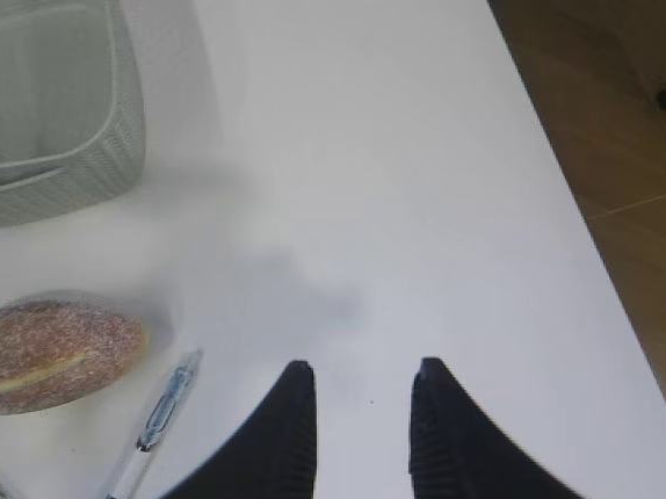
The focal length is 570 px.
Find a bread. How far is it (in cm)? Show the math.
Location: (58, 351)
Edge pixels: (71, 302), (71, 400)
Size in the image = 400 − 302 = 98 px
Actual size ≈ 5.7 cm
Distance = focal length × actual size / size in the image = 570 × 5.7 / 98 = 33.2 cm
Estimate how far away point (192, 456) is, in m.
0.363
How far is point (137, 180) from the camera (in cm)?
41.6
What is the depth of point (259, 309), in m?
0.394
